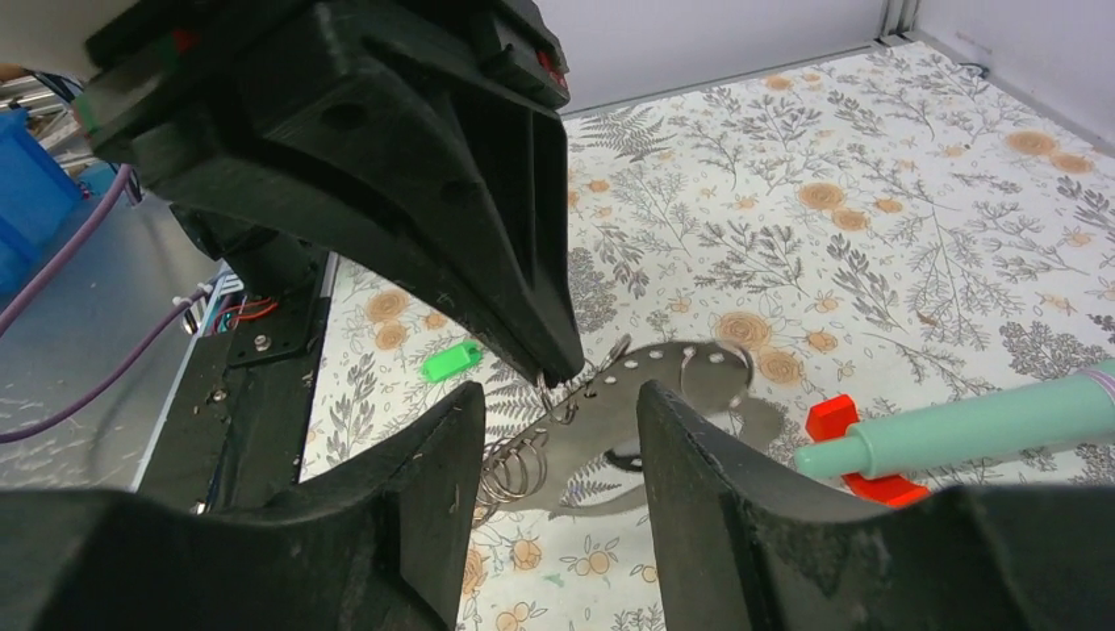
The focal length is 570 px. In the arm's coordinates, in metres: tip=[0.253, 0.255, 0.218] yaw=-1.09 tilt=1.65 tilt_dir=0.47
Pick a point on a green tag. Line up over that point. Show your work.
Green tag: pixel (454, 360)
Where the gripper would land: below the picture
Gap right in the picture ≈ -0.119 m
Gap up in the picture ≈ 0.198 m
Picture right, in the arm's axes = (cos(yaw), sin(yaw)) = (cos(-1.09), sin(-1.09)) = (0.462, -0.887)
Picture up, in the arm's axes = (-sin(yaw), cos(yaw)) = (0.887, 0.462)
Move = gap right · picture right + gap up · picture up = -0.119 · (0.462, -0.887) + 0.198 · (0.887, 0.462) = (0.121, 0.197) m
Goal = tip + move = (0.253, 0.255) + (0.121, 0.197) = (0.374, 0.452) m
Distance to move = √(0.121² + 0.197²) = 0.231 m
Lined up before moving (within 0.02 m)? 0.231 ≥ 0.02, so no
